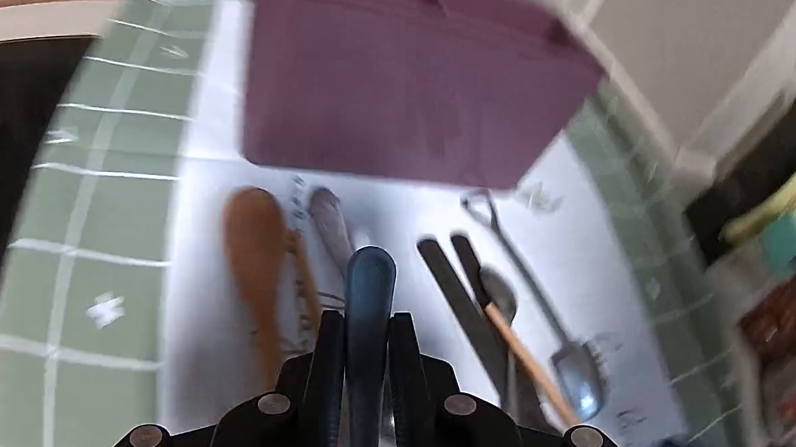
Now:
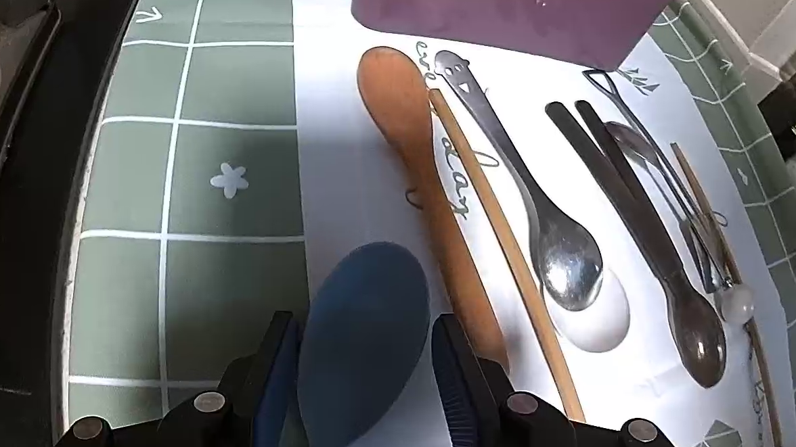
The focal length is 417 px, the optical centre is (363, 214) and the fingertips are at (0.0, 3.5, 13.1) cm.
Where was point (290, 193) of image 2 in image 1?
[155, 324]
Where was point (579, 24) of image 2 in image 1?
[473, 147]
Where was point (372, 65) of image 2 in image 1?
[236, 210]
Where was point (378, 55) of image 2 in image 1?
[244, 200]
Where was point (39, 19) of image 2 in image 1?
out of view
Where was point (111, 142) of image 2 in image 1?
[20, 262]
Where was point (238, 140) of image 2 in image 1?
[119, 272]
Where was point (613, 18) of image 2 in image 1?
[509, 139]
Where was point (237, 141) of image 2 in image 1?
[118, 273]
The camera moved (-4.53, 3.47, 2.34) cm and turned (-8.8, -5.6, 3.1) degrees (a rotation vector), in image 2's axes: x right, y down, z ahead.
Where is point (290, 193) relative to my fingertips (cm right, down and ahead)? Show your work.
In image 1: (155, 324)
Lens distortion: too large to triangulate
Depth: about 14.9 cm
Right of the camera = (x - centre x) * depth / focal length = (290 - 363) * 14.9 / 417 = -2.6 cm
Down from the camera = (y - centre y) * depth / focal length = (193 - 214) * 14.9 / 417 = -0.8 cm
From the fingertips = (right, down, depth) - fingertips = (-2.6, -0.8, 14.9) - (0.0, 3.5, 13.1) = (-2.6, -4.3, 1.8) cm
If I closed now, would that point be between the fingertips? no
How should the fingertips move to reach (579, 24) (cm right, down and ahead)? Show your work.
In image 1: (473, 147)
Lens distortion: too large to triangulate
Depth: about 19.3 cm
Right of the camera: about 12.0 cm
Down from the camera: about -10.6 cm
From the fingertips = (right, down, depth) - fingertips = (12.0, -10.6, 19.3) - (0.0, 3.5, 13.1) = (12.0, -14.1, 6.2) cm
If I closed now, would that point be between the fingertips? no
